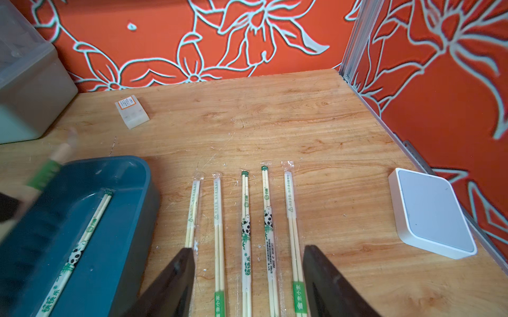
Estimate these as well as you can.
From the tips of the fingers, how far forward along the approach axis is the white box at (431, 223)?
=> I'd say 106 millimetres.
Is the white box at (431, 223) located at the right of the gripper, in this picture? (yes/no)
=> Yes.
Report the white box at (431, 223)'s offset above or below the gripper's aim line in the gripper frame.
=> It's 88 millimetres down.
